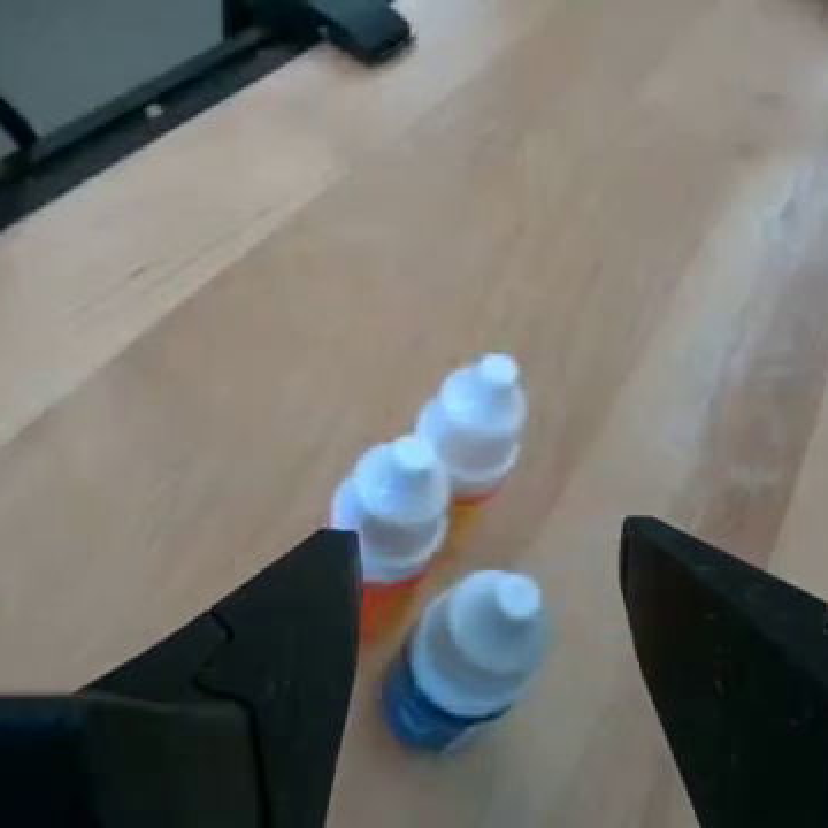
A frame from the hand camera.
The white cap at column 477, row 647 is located 0.02 metres from the end effector's fingertips.
